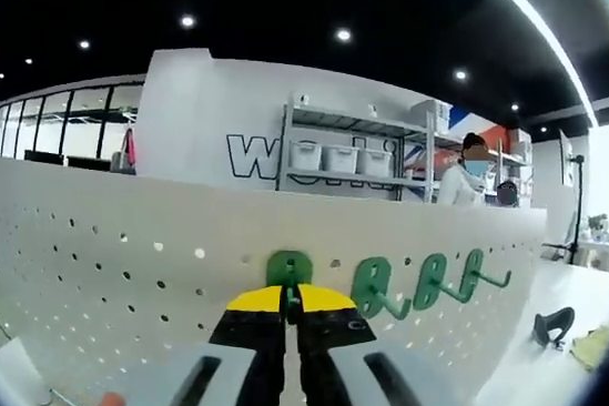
Query: Estimate how far from the lens the green hook is. Give it in cm. A rough figure will do. Don't use digits.
Result: twelve centimetres
Query: The white pegboard is how far from the camera in cm? A rough figure will do. Don't use digits.
Result: eleven centimetres
Query: i wonder if the green hook is wider than 5 centimetres
Result: nope
